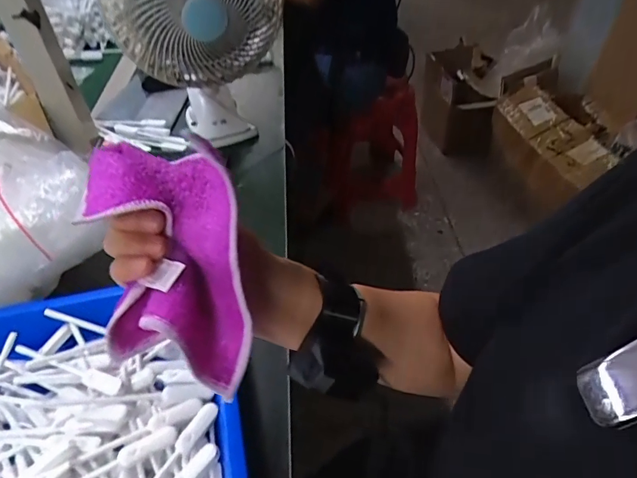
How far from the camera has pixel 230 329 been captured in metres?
0.281

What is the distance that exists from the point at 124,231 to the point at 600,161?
1528 mm

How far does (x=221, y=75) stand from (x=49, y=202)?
0.263 m

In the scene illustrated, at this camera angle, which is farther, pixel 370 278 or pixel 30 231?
pixel 370 278

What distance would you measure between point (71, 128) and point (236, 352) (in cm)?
54.8

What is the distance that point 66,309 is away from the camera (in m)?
0.444

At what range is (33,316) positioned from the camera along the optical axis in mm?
437

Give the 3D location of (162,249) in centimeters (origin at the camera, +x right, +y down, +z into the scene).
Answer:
(-9.8, 0.7, 28.3)

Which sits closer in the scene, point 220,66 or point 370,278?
point 220,66

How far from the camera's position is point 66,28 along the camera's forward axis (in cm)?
95.4

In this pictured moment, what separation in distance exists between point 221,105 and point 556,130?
1.263 metres

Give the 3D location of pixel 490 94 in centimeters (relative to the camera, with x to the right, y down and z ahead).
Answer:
(78.7, -66.3, 206.6)

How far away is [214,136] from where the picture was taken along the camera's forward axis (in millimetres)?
712

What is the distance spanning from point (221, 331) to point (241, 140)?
0.493 metres

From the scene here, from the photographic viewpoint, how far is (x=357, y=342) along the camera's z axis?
1.112ft

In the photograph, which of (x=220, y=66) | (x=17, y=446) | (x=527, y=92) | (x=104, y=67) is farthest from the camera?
(x=527, y=92)

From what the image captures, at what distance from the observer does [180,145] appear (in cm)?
68.3

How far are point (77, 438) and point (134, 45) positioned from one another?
16.94 inches

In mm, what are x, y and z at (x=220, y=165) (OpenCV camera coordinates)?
(-57, -42, 260)

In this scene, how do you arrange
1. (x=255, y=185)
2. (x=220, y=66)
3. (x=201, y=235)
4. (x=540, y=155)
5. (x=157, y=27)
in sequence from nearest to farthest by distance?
(x=201, y=235) < (x=157, y=27) < (x=220, y=66) < (x=255, y=185) < (x=540, y=155)

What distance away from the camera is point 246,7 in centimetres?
52.5

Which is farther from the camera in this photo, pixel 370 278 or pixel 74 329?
pixel 370 278

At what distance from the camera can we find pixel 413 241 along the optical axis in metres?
1.541
